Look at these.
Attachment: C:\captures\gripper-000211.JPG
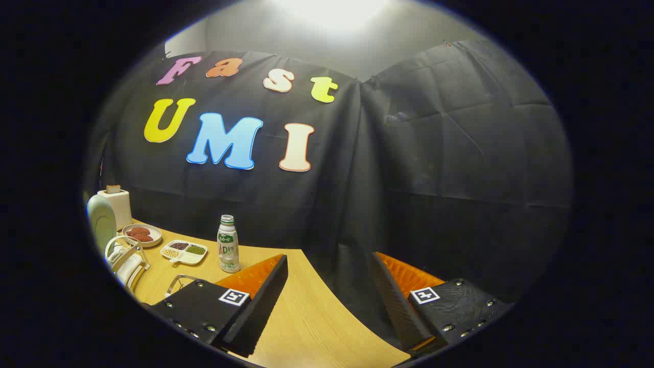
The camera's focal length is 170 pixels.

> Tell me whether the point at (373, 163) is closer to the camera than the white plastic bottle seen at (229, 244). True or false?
False.
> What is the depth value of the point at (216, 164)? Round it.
67 cm.
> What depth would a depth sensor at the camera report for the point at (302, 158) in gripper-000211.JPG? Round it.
88 cm.
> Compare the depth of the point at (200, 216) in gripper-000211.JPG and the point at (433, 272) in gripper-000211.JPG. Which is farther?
The point at (200, 216) in gripper-000211.JPG.
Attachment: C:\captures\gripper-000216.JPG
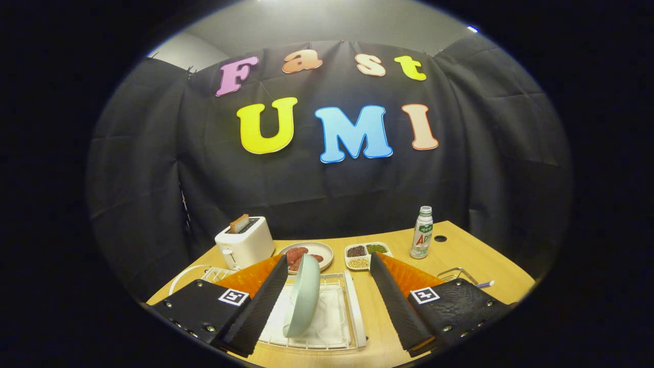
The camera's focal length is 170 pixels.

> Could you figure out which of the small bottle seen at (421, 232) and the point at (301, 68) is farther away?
The point at (301, 68).
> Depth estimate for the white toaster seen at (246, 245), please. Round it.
41 cm.
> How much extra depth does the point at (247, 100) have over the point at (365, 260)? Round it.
17 cm.
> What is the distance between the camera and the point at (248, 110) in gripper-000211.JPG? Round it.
73 cm.
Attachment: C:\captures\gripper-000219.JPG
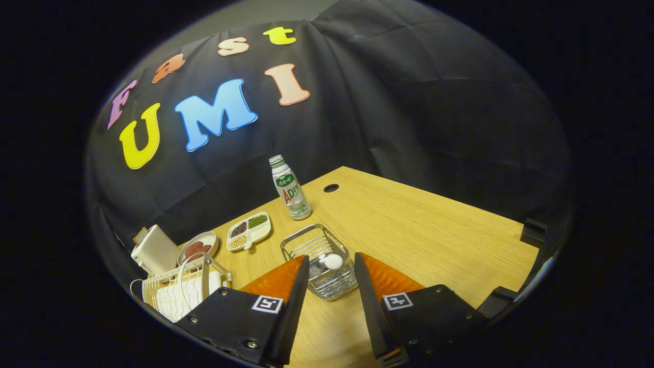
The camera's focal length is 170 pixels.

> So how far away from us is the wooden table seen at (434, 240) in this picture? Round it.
24 cm.
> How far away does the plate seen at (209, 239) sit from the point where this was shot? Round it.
45 cm.
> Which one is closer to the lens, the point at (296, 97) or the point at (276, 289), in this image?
The point at (276, 289).
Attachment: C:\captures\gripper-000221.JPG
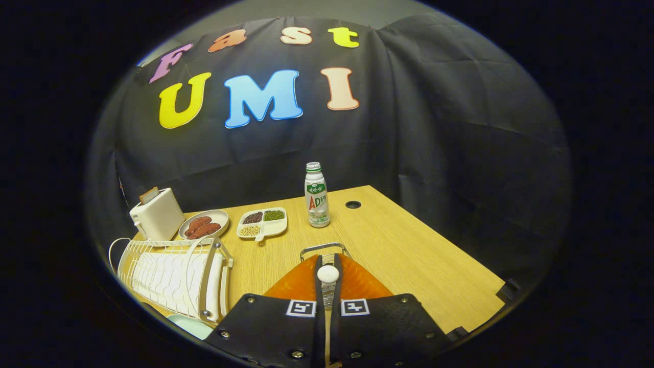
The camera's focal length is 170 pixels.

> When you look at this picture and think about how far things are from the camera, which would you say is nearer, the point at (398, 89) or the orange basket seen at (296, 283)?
The orange basket seen at (296, 283).
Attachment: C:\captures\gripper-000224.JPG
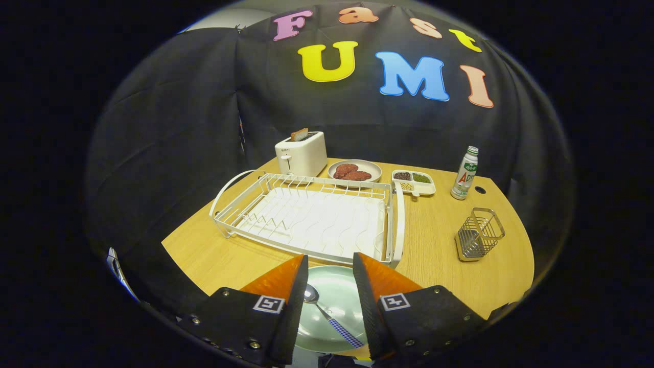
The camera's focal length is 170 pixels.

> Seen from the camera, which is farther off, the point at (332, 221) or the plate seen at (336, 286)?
The point at (332, 221).
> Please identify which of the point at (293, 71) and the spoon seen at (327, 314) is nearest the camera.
The spoon seen at (327, 314).
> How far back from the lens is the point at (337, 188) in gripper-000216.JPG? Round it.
79 cm.
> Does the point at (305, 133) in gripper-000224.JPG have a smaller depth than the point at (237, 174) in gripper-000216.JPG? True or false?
True.
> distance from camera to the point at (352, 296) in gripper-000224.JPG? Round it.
22 cm.
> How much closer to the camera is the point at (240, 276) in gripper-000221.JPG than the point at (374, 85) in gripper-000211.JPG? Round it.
67 cm.
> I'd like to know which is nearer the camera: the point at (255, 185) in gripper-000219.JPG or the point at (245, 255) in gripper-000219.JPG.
The point at (245, 255) in gripper-000219.JPG.
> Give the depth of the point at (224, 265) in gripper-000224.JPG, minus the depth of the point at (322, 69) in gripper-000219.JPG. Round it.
-40 cm.
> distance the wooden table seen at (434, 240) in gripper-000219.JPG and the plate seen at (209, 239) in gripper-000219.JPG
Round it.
65 cm.
